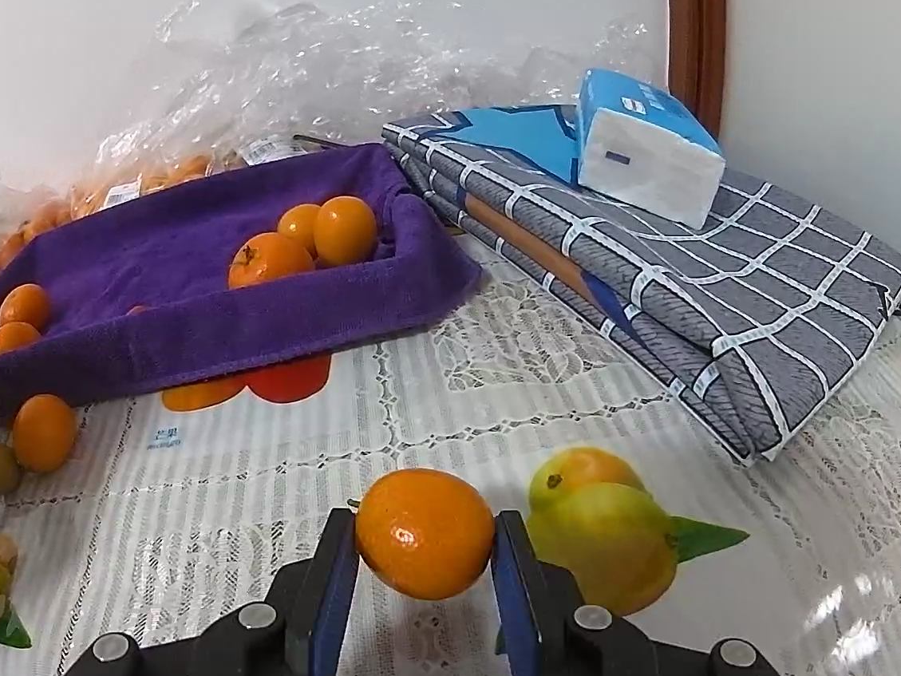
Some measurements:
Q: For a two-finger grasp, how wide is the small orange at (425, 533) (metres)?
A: The small orange at (425, 533): about 0.03 metres.
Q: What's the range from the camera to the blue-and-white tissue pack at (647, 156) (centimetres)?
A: I'd say 24 centimetres.
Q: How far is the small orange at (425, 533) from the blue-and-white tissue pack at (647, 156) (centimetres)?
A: 26 centimetres
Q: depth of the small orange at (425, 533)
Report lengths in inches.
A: Estimated at 4 inches.
